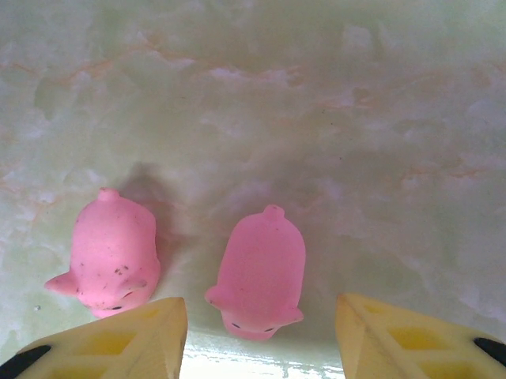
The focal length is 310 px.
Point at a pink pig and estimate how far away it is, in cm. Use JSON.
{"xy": [113, 275], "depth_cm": 10.6}
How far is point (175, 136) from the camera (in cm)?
13.6
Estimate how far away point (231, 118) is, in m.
0.135
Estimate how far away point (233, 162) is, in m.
0.133
